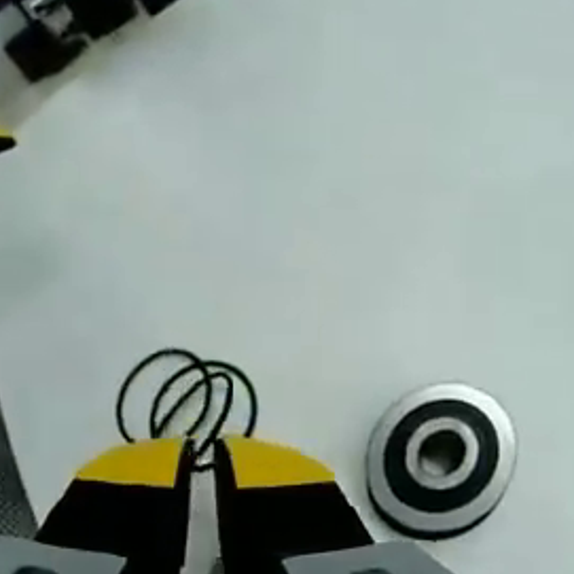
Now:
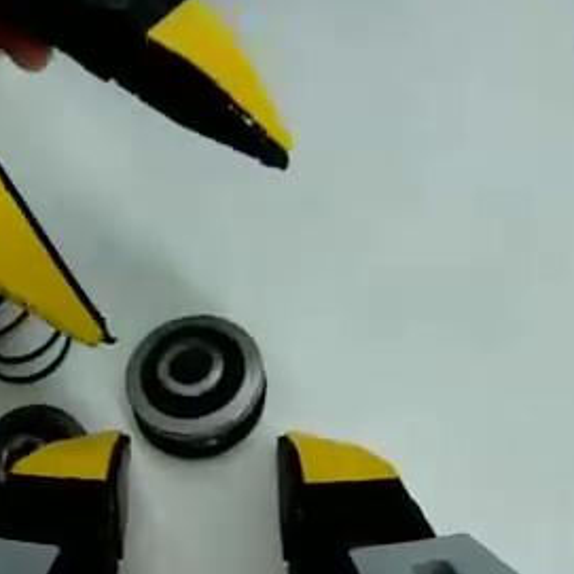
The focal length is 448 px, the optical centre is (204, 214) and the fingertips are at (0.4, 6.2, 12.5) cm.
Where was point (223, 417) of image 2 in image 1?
[482, 506]
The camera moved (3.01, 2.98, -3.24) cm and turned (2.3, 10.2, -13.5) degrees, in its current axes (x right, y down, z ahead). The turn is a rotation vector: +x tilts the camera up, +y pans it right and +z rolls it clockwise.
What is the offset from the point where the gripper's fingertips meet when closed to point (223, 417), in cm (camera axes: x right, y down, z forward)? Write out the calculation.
In image 1: (482, 506)
Lens distortion: too large to triangulate
Depth by eye ≈ 11.4 cm
Right of the camera ≈ 0.5 cm
Down from the camera ≈ 5.6 cm
From the fingertips = (right, down, depth) - fingertips = (0.5, 5.6, 11.4) - (0.4, 6.2, 12.5) = (0.1, -0.6, -1.1) cm
Between the fingers? yes
